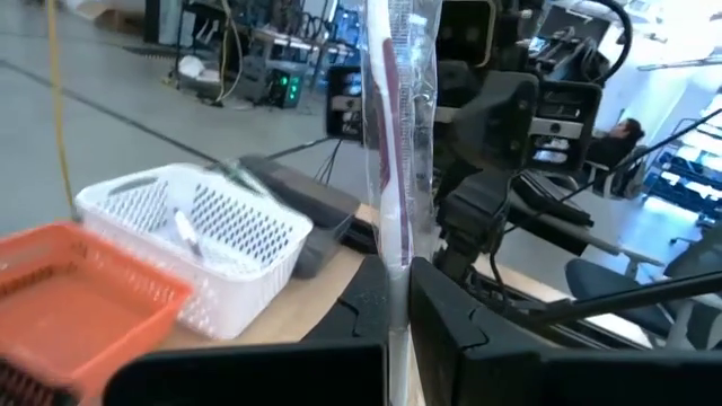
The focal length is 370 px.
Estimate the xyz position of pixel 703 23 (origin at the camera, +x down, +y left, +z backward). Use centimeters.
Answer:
(-201.2, -371.7, -397.8)

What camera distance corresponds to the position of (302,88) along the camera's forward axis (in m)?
4.897

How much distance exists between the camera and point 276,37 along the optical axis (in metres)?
4.673

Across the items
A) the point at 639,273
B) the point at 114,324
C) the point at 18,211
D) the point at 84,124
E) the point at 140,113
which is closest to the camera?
the point at 114,324

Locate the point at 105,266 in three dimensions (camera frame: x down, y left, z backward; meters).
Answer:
(0.056, 0.240, -0.336)

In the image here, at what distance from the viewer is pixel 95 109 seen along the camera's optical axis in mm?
2947

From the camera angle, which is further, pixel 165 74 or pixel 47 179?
pixel 165 74

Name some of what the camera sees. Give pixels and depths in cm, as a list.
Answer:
- toothbrush (395, 135): 9.9 cm

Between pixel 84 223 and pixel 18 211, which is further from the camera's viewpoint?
pixel 18 211

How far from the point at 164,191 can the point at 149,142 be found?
8.947 feet

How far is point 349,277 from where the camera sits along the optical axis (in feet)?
1.655

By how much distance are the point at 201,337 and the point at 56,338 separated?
10.8 centimetres

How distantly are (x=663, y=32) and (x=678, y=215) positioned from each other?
6.923 feet

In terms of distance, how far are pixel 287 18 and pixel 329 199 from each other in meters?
4.855

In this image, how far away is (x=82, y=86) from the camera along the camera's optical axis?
3.279m

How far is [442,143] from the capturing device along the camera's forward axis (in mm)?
267

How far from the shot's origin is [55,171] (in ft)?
6.502

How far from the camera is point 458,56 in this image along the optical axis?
0.257 meters
